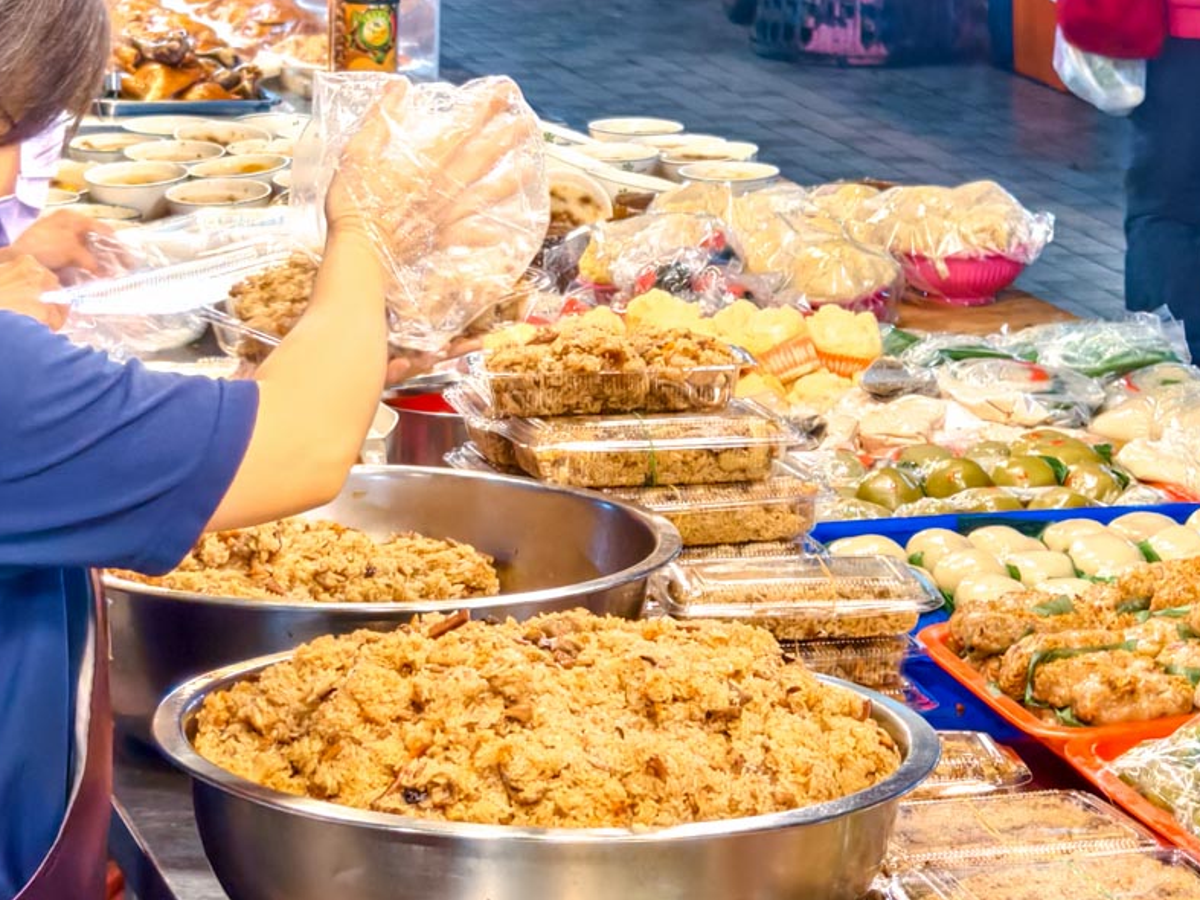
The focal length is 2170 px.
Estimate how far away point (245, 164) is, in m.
5.043
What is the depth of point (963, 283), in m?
4.793
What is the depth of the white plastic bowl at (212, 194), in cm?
472.7
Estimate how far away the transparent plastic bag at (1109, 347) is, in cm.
427.3
